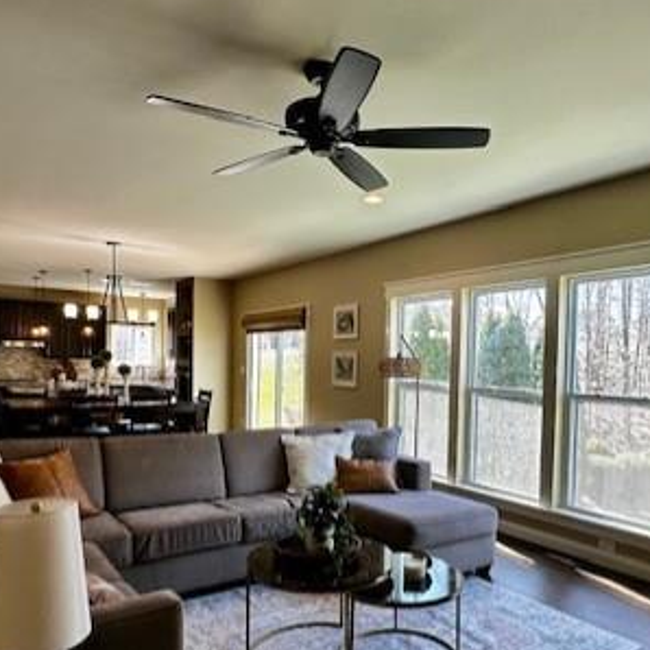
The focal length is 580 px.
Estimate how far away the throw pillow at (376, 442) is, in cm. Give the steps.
Edges: (351, 444), (400, 444)
Actual span: about 37.2 cm
Span in pixels = 400 - 351 = 49 px
Depth = focal length * actual span / span in pixels = 580 * 37.2 / 49 = 440.3 cm
